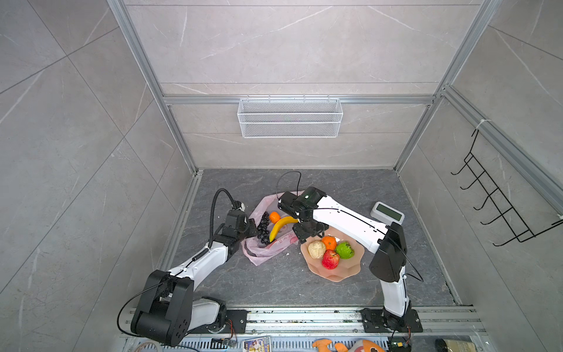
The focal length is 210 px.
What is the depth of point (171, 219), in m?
1.07
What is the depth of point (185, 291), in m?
0.42
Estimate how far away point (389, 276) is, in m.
0.51
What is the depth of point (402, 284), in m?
0.57
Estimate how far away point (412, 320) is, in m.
0.75
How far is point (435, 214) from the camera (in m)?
0.98
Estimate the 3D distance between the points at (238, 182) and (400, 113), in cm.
88.0
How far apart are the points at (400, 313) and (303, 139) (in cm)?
82.8
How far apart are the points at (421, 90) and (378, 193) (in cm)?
50.3
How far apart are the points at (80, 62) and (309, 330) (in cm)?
105.8
